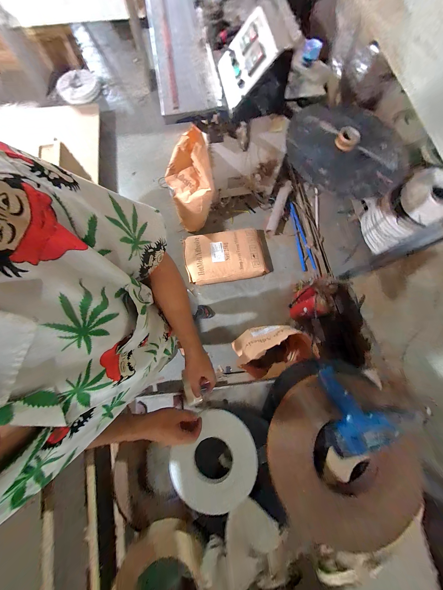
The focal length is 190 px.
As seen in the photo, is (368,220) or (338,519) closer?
(338,519)

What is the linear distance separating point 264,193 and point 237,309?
105.9 centimetres

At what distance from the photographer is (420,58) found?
0.869 metres

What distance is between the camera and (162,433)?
0.452m

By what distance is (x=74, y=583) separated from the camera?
444 mm

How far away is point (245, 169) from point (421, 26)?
36.98 inches

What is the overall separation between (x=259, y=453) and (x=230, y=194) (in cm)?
176.9

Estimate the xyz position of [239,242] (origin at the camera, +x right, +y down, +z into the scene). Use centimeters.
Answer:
(14.6, -43.2, 153.8)

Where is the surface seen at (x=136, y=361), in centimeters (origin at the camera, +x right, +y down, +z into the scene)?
(-14.4, 11.3, 31.7)

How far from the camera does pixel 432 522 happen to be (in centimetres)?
63.9

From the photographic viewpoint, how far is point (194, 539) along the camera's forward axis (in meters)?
0.491

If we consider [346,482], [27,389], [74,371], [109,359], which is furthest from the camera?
[346,482]

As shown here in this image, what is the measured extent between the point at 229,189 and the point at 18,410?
1785 mm

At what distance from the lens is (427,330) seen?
0.809 m

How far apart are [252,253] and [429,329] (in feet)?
3.529

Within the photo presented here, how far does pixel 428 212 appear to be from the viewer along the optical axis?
106.0 centimetres

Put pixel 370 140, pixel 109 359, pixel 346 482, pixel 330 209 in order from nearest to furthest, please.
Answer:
pixel 109 359 → pixel 346 482 → pixel 370 140 → pixel 330 209

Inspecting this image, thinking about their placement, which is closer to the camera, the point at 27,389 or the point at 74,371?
the point at 27,389

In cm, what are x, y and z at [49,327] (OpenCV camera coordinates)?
(-14.6, 2.8, 15.9)

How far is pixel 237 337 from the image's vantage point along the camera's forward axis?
4.703ft

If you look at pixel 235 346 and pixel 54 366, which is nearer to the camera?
pixel 54 366

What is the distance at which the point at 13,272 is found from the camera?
0.133 meters

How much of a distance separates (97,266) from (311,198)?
2005 millimetres
